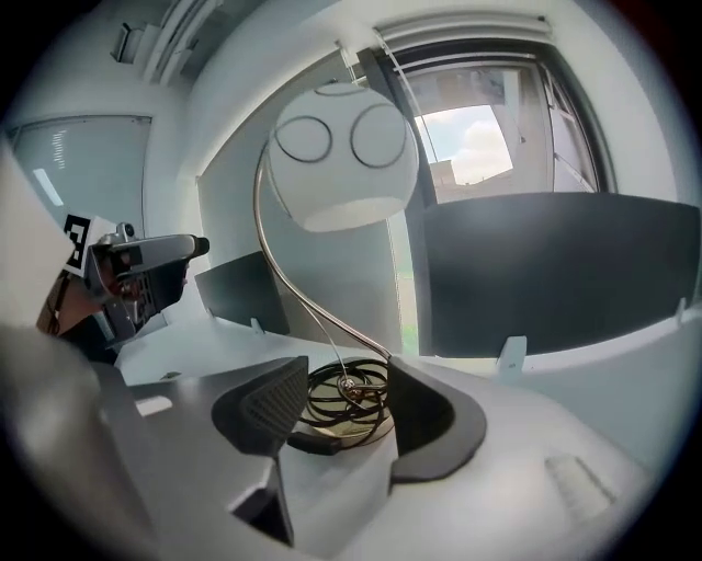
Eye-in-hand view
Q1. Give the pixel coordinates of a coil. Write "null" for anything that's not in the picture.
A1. <340, 422>

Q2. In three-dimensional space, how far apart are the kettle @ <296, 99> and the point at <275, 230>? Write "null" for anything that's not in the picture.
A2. null

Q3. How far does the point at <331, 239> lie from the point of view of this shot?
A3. 492 millimeters

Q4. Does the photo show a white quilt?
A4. nope

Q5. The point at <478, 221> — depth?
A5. 165 millimeters

